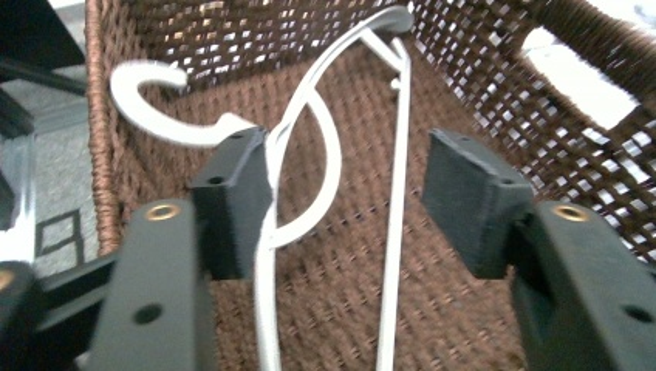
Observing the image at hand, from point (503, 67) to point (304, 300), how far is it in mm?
221

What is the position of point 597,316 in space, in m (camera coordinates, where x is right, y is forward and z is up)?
(0.042, 0.051, -0.020)

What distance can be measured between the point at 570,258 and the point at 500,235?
2.1 centimetres

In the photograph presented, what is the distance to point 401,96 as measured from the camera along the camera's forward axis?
0.29 m

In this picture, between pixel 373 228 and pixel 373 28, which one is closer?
pixel 373 228

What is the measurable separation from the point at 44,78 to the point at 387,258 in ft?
4.04

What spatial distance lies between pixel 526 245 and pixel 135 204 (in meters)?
0.14

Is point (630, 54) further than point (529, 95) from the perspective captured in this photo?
No

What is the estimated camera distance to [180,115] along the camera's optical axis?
0.29m

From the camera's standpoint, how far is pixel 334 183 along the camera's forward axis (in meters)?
0.23

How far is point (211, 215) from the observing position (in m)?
0.08

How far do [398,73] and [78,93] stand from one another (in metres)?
1.20

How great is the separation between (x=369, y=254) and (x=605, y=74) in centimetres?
17.3

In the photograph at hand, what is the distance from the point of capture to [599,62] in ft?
0.62

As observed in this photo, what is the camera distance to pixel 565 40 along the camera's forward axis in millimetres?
201

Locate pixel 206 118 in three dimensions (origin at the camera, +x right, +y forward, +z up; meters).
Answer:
(-0.102, 0.285, 0.057)

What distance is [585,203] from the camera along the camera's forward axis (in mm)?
222

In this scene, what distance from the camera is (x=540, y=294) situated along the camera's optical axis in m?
0.07

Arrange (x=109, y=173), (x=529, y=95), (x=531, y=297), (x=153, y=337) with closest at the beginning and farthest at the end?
(x=153, y=337)
(x=531, y=297)
(x=109, y=173)
(x=529, y=95)

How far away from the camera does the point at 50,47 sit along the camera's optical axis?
95.5 cm

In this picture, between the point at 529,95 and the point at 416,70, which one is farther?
the point at 416,70

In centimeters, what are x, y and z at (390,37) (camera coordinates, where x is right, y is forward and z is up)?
(6.4, 33.1, 14.6)

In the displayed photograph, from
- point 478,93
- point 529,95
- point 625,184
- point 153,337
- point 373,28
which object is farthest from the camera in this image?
point 373,28
